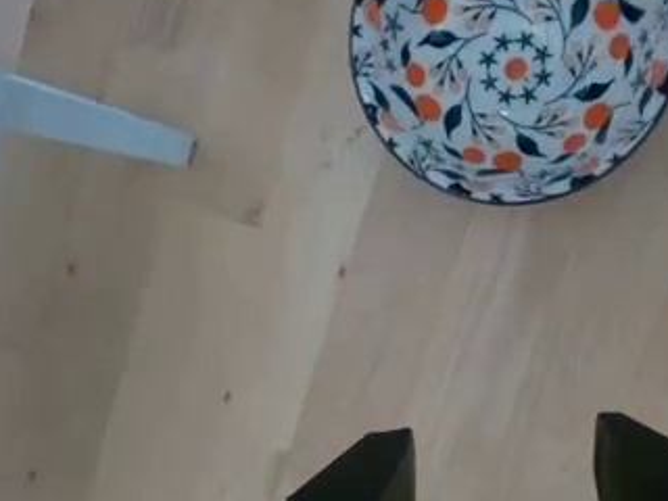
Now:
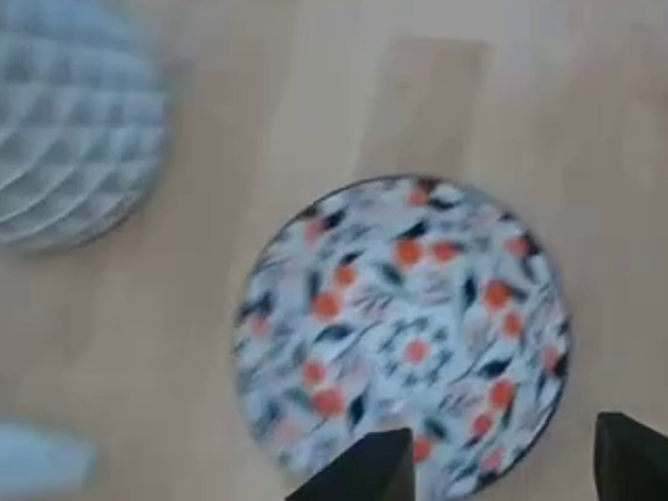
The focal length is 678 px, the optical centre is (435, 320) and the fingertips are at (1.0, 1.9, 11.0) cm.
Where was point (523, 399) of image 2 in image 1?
[622, 117]
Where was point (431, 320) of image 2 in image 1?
[533, 39]
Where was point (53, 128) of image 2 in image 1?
out of view
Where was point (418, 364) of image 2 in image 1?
[516, 81]
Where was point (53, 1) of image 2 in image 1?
out of view
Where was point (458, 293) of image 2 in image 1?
[566, 12]
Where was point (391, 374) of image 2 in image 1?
[489, 89]
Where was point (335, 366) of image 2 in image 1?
[435, 73]
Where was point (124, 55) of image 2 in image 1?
out of view
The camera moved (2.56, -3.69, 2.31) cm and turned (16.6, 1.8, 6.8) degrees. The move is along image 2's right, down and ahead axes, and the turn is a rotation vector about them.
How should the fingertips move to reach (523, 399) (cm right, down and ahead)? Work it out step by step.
Same point in image 1: (622, 117)
Lens distortion: small
Corrected for the turn = (622, 117) rotated by (-16.6, -1.8, -6.8) degrees = (579, 301)
Parallax in y = 301 − 399 = -98 px
Pixels from centre = 301 − 320 = -19 px
Depth = (focal length × move down − pixels from centre × move ahead) / parallax = (678 × (-3.69) − (-19) × 2.31) / (-98) = (-2501.82 − (-43.89)) / (-98) = -2457.93 / (-98) = 25.1 cm
Right of the camera = (x − centre x) × depth / focal length = (523 − 435) × 25.1 / 678 = 3.3 cm
Down from the camera = (y − centre y) × depth / focal length = (399 − 320) × 25.1 / 678 = 2.9 cm
From the fingertips = (right, down, depth) − fingertips = (3.3, 2.9, 25.1) − (1.0, 1.9, 11.0) = (2.3, 1.0, 14.1) cm
Is that point where the fingertips would close? no
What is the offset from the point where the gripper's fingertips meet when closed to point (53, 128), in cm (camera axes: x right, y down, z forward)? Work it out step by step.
Same point in image 1: out of view, so can't triangulate
Depth ≈ 24.8 cm
Right of the camera = (x − centre x) × depth / focal length = (53 − 435) × 24.8 / 678 = -14.0 cm
Down from the camera = (y − centre y) × depth / focal length = (128 − 320) × 24.8 / 678 = -7.0 cm
From the fingertips = (right, down, depth) − fingertips = (-14.0, -7.0, 24.8) − (1.0, 1.9, 11.0) = (-15.0, -8.9, 13.8) cm
Is that point where the fingertips would close? no
